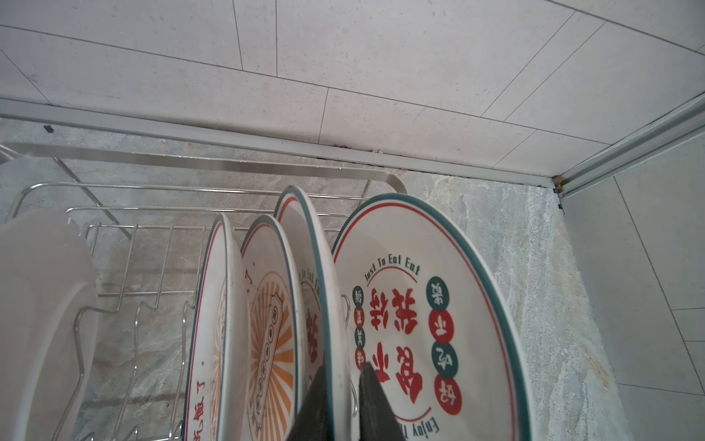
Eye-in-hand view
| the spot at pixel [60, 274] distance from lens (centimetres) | 13.4 |
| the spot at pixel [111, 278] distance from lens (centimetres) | 24.8 |
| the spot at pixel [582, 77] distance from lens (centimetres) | 28.9 |
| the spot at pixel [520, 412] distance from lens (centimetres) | 8.5 |
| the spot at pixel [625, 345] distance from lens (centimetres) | 38.4 |
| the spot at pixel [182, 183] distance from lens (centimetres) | 29.4 |
